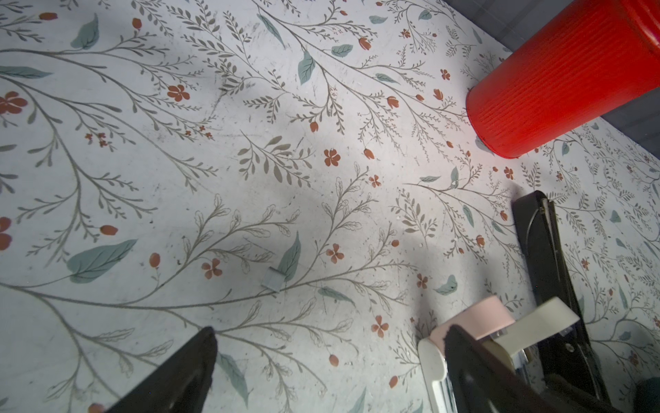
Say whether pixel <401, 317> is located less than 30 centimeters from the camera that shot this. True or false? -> True.
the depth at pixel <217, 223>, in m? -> 0.161 meters.
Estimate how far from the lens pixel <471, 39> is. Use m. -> 0.351 meters.
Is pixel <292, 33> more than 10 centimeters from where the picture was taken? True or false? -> True.
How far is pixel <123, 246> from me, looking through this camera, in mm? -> 140 millimeters.
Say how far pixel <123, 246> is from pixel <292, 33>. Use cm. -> 22.5 centimeters.
